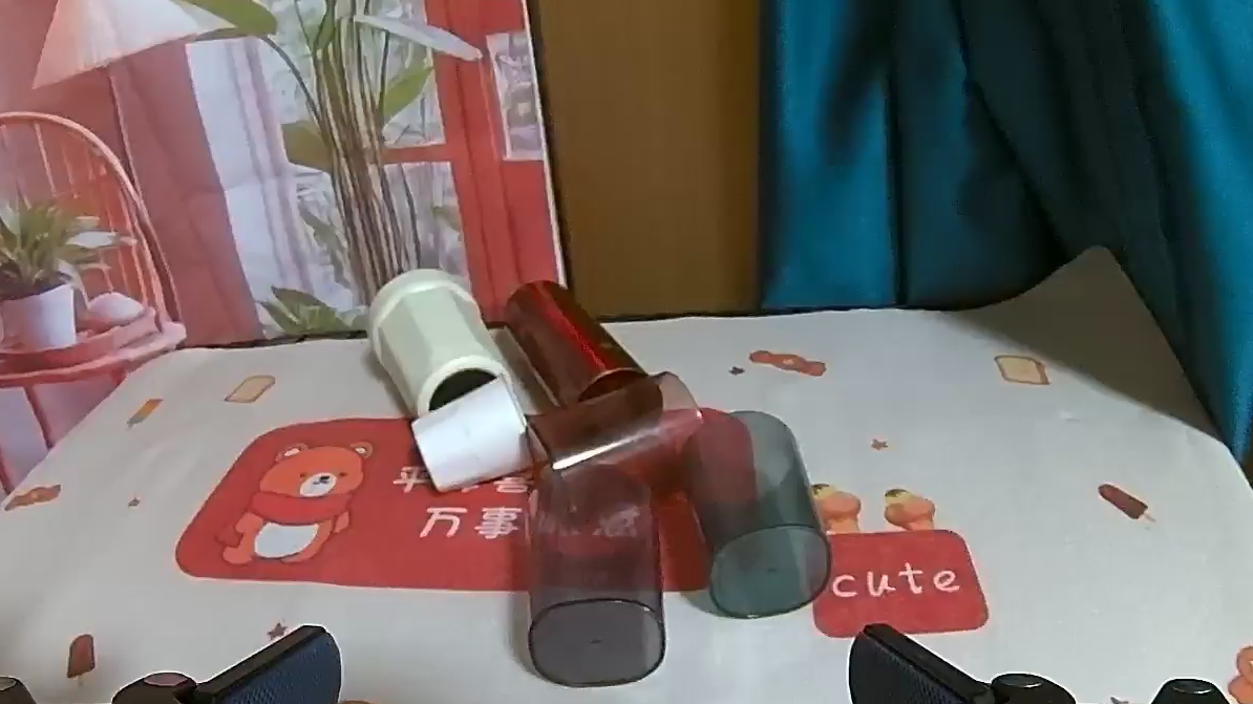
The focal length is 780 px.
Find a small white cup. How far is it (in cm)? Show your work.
Pixel: (471, 439)
Endpoints: (422, 458), (525, 418)
Span in the image = √((525 − 422)² + (458 − 418)²) = 110 px
Actual span ≈ 6.8 cm
Depth = focal length × actual span ÷ span in the image = 780 × 6.8 ÷ 110 = 48.2 cm
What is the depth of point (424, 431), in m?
0.474
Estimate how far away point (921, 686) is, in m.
0.098
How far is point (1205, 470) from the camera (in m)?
0.421
